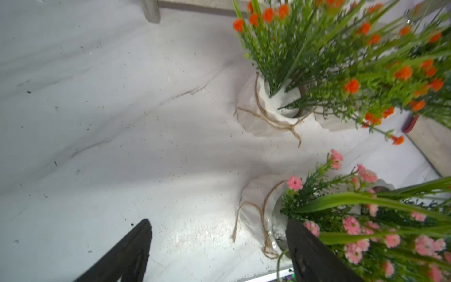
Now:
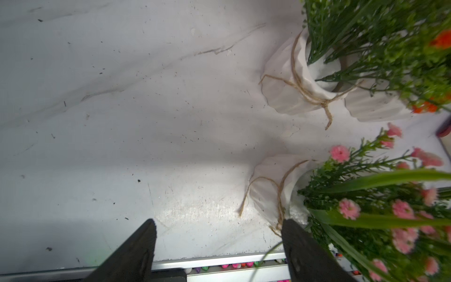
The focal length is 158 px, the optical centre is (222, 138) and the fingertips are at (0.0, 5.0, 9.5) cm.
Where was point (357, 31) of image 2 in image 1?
[303, 67]
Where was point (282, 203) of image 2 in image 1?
[266, 227]
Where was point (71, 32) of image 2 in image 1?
[58, 97]
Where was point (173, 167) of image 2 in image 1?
[164, 205]
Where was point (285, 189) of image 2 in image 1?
[266, 213]
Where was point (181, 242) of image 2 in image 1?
[180, 279]
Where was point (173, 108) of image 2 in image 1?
[158, 150]
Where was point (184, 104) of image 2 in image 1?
[168, 144]
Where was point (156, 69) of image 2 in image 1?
[138, 117]
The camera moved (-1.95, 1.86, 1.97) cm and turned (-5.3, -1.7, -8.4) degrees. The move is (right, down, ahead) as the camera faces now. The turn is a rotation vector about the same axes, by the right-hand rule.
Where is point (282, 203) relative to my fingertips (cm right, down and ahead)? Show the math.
Match in image 1: (266, 227)
Lens distortion: small
Corrected for the turn = (266, 227) rotated by (5.3, 1.7, 8.4) degrees = (257, 215)
Shift in x = 257 - 282 = -25 px
Pixels from centre = 257 - 222 = 35 px
Depth = (focal length * move right - pixels from centre * move ahead) / shift = (158 * (-1.95) - 35 * 1.97) / (-25) = (-308.1 - 68.95) / (-25) = -377.05 / (-25) = 15.1 cm
Right of the camera ~ 5.8 cm
Down from the camera ~ 5.8 cm
Offset = (right, down, depth) - fingertips = (5.8, 5.8, 15.1) - (0.0, 5.0, 9.5) = (5.8, 0.8, 5.6) cm
Is that point where the fingertips would close? no
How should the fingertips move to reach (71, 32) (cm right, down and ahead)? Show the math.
Match in image 1: (58, 97)
Lens distortion: small, but non-square pixels can throw off triangulation
Estimated depth ~ 19.0 cm
Right of the camera ~ -18.1 cm
Down from the camera ~ -12.0 cm
Offset = (right, down, depth) - fingertips = (-18.1, -12.0, 19.0) - (0.0, 5.0, 9.5) = (-18.1, -17.0, 9.5) cm
Is that point where the fingertips would close? no
